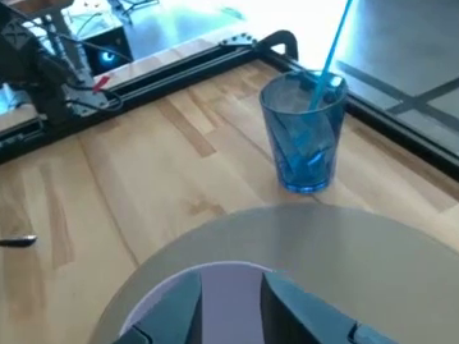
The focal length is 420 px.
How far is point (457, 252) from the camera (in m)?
0.39
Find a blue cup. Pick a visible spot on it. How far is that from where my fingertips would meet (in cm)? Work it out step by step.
Where the fingertips would meet: pixel (240, 295), depth ~ 10.9 cm
Blue cup: pixel (302, 129), depth ~ 41.7 cm
Ahead = object depth - fingertip depth = 41.7 - 10.9 = 30.8 cm
Right of the fingertips ~ 9.1 cm
Down from the fingertips ~ -11.2 cm
Straight-line distance = sqrt(ahead**2 + right**2 + down**2) = sqrt(30.8**2 + 9.1**2 + (-11.2)**2) = 34.0 cm
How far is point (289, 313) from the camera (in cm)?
8.7
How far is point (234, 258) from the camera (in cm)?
43.6
